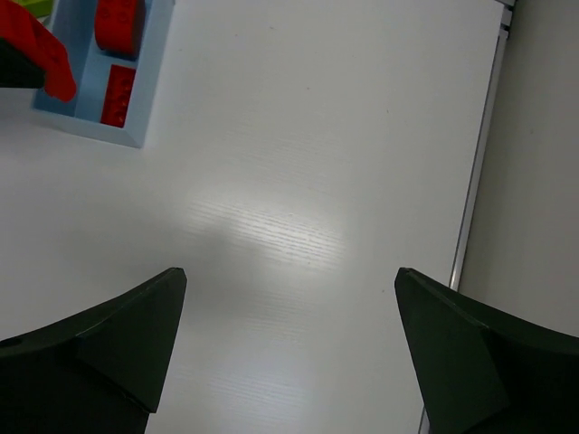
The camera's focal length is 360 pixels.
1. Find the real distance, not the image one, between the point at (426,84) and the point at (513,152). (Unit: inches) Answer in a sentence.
distance from the point at (426,84) to the point at (513,152) is roughly 5.4 inches
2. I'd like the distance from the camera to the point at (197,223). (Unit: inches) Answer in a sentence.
The camera is separated from the point at (197,223) by 14.8 inches.
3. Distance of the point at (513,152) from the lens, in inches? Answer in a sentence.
In this image, the depth of the point at (513,152) is roughly 17.2 inches.
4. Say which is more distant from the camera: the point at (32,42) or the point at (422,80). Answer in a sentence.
Of the two, the point at (32,42) and the point at (422,80), the farther is the point at (422,80).
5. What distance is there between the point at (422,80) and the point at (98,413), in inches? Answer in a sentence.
distance from the point at (422,80) to the point at (98,413) is roughly 18.2 inches
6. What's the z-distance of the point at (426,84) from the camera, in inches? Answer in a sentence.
The distance between the lens and the point at (426,84) is 17.1 inches.
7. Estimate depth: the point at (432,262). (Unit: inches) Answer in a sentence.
The point at (432,262) appears at a camera distance of 17.0 inches.
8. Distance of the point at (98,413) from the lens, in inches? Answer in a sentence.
The image puts the point at (98,413) at a depth of 3.2 inches.
